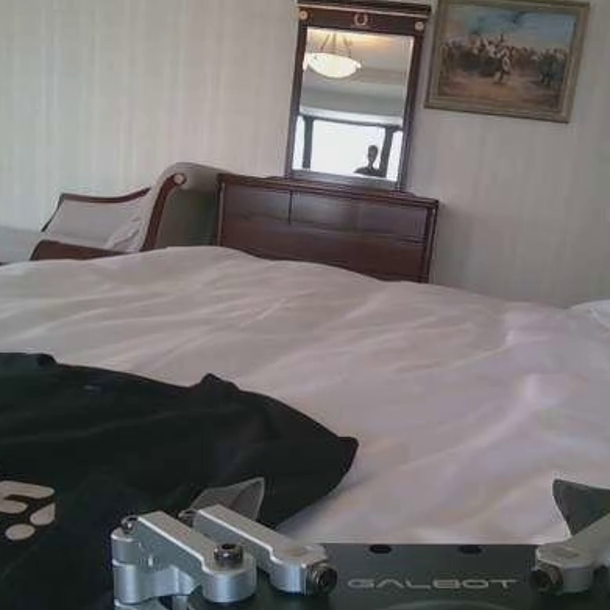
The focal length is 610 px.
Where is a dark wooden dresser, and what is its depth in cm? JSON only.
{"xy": [376, 233], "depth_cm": 313.9}
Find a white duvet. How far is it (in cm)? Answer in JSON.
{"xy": [476, 400], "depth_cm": 66.9}
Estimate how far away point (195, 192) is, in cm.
310.5
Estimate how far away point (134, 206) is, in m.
3.656
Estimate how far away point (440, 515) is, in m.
0.422
